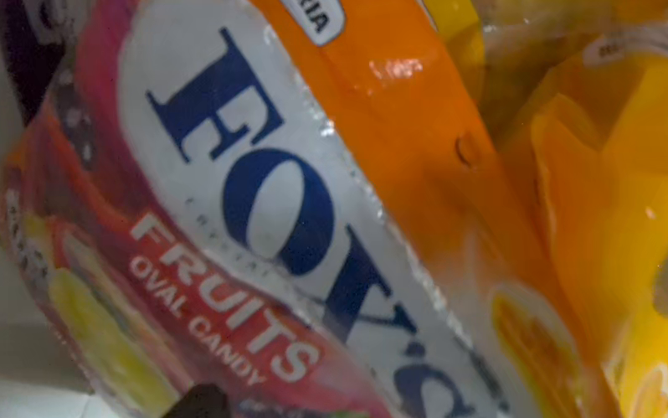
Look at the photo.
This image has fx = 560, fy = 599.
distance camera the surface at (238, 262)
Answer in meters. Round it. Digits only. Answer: 0.11
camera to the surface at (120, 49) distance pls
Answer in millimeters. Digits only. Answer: 103
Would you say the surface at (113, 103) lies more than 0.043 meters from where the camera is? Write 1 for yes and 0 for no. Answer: 1
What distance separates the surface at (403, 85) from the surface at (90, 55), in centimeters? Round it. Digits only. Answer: 6
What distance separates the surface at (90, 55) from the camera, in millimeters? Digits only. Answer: 109
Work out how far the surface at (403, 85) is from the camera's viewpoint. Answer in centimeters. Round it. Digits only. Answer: 9
